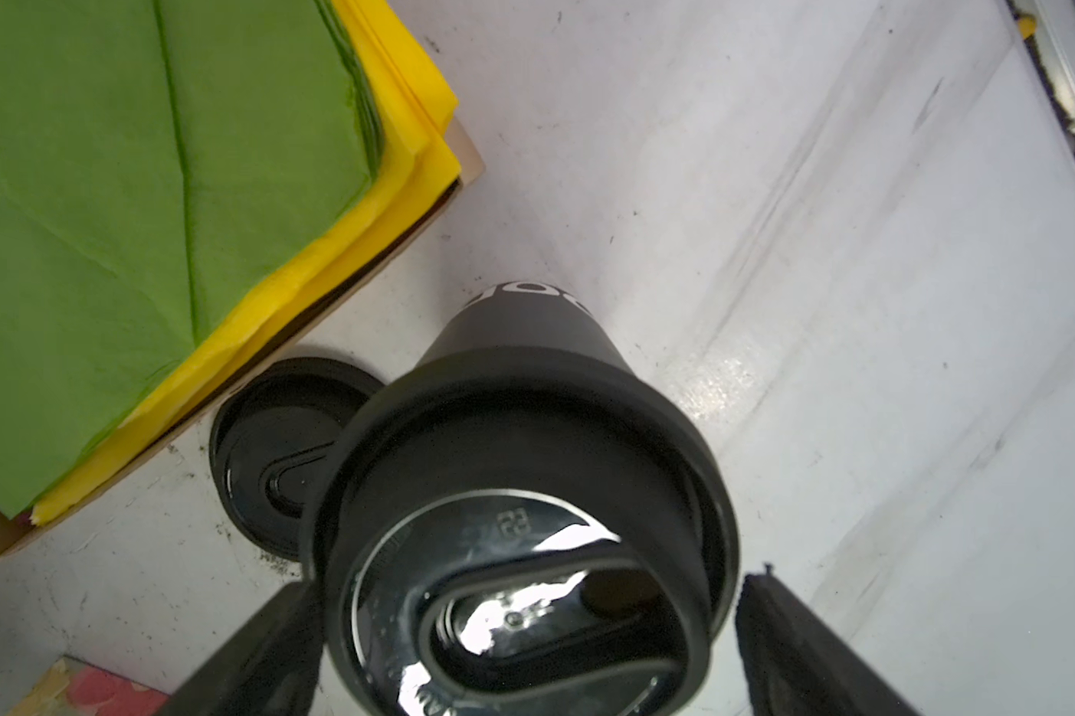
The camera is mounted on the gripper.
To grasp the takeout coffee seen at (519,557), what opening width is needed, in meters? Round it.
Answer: Around 0.08 m
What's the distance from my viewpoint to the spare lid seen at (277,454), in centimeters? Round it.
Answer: Around 21 cm
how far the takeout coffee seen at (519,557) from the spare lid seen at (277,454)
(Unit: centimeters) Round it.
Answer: Around 16 cm
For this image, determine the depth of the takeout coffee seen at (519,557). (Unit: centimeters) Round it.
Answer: Around 8 cm
